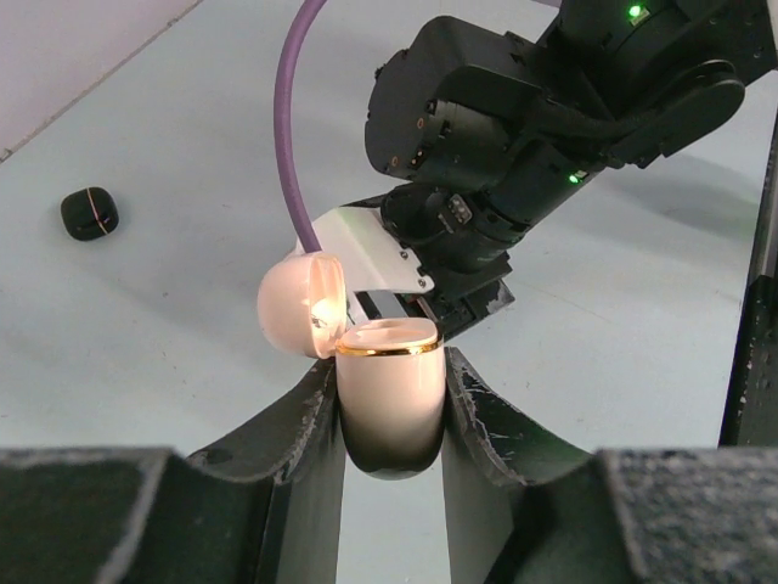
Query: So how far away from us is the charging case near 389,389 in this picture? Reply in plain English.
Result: Looks like 99 millimeters.
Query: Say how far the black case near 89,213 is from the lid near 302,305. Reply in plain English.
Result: Best guess: 456 millimeters.
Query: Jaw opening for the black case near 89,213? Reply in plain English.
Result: 45 millimeters
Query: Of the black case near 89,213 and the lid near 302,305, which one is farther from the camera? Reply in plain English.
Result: The more distant is the black case.
